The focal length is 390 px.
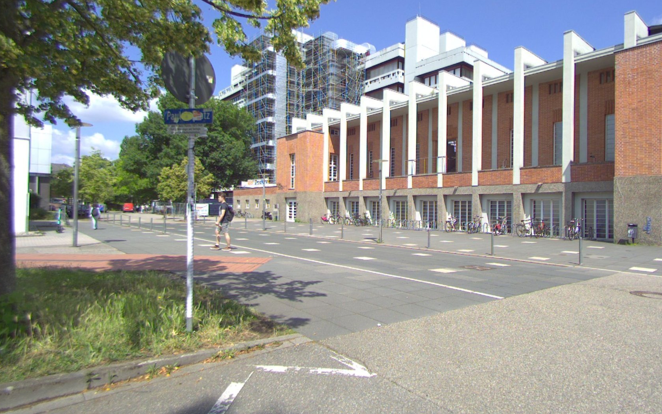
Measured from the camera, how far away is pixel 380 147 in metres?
33.4

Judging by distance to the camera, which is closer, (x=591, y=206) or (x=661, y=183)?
(x=661, y=183)

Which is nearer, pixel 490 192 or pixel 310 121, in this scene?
pixel 490 192

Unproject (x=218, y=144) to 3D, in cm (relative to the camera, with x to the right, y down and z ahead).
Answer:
(-1809, -974, 6345)

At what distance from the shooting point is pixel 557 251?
14.1 m

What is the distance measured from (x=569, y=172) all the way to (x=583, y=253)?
32.9 feet

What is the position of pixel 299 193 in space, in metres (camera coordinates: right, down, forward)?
(-3.24, -1.34, 39.98)

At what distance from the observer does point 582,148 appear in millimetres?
23312

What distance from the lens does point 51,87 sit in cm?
397

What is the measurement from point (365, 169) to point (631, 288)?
31829 mm

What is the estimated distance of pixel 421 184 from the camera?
98.4 feet

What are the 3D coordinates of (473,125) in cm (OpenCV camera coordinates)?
(993, -547, 2641)

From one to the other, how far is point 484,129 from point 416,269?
2259 centimetres

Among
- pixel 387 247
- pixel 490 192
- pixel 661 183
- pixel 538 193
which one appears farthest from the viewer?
pixel 490 192

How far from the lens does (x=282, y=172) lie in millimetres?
42610

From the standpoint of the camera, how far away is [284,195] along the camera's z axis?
4254cm

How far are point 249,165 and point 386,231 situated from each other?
44.7 metres

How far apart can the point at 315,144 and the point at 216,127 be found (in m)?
29.1

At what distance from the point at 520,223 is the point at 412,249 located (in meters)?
11.2

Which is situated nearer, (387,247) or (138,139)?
(387,247)

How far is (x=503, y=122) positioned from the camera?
2729 cm

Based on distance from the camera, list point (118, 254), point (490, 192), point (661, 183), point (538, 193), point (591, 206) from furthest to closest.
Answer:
point (490, 192) > point (538, 193) > point (591, 206) > point (661, 183) > point (118, 254)

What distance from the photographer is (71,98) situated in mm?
4070
